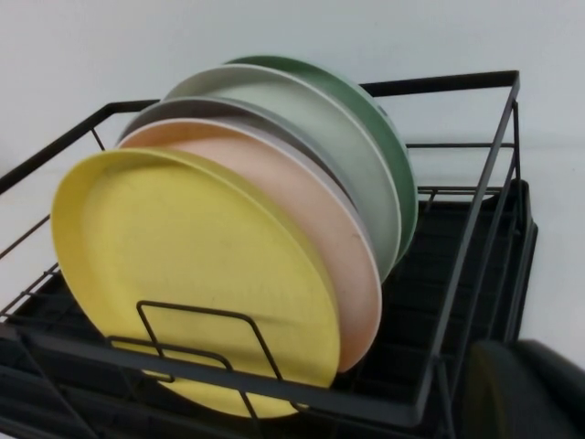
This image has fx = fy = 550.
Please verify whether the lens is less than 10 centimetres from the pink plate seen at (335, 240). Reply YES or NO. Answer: NO.
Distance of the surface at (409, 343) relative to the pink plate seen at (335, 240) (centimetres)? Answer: Around 13.2 centimetres.
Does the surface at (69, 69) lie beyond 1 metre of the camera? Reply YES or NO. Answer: NO.
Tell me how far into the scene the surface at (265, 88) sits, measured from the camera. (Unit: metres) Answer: About 0.315 metres from the camera.
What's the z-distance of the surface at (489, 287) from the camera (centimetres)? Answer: Roughly 39.2 centimetres from the viewpoint.
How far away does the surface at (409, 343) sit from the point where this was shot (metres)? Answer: It's roughly 0.383 metres from the lens.
